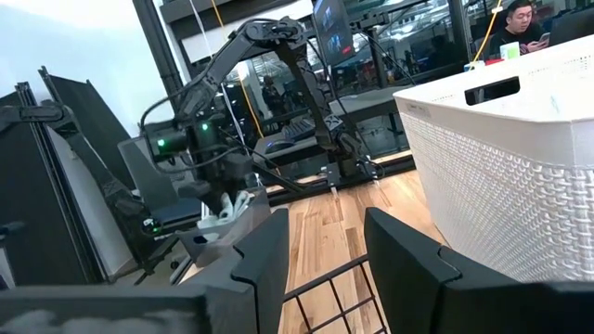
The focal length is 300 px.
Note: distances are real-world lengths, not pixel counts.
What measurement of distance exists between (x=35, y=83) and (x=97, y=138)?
0.899 metres

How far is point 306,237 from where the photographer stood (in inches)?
22.37

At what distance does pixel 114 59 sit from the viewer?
3.264 m

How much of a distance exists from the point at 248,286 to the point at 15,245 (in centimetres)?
326.0

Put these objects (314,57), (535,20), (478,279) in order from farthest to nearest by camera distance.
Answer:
1. (535,20)
2. (314,57)
3. (478,279)

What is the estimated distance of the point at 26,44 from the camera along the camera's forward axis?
9.020 ft

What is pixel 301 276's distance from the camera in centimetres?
45.4

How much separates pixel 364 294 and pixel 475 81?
1.162 ft

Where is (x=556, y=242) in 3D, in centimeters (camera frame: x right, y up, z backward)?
(13.4, -4.0, -15.8)

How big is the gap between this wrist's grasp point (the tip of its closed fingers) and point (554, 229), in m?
0.129

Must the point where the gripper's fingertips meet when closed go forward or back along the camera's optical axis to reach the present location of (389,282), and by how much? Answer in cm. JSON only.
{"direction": "back", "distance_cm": 2.6}

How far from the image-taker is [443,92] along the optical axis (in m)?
0.463

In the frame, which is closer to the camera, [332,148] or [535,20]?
[332,148]

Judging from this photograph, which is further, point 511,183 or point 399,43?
point 399,43

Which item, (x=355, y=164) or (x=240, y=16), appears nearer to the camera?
(x=355, y=164)

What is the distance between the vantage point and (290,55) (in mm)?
672

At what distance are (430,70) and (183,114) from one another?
3779 millimetres

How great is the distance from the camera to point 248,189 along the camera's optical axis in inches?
29.11

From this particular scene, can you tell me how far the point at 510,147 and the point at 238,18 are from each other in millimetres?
4533

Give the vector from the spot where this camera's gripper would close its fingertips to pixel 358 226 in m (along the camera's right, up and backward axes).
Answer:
(0.091, -0.089, -0.443)

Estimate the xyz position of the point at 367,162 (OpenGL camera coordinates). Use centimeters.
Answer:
(16.4, 1.4, -77.7)

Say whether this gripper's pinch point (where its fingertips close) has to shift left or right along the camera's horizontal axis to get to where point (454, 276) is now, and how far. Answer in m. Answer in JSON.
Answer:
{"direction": "right", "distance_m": 0.019}

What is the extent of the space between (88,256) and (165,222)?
2424 mm

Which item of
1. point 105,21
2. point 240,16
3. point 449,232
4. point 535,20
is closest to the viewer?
point 449,232

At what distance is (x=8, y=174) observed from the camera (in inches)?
93.13

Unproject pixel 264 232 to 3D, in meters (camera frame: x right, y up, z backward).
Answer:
(-0.011, -0.018, -0.083)

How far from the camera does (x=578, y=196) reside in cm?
13.7
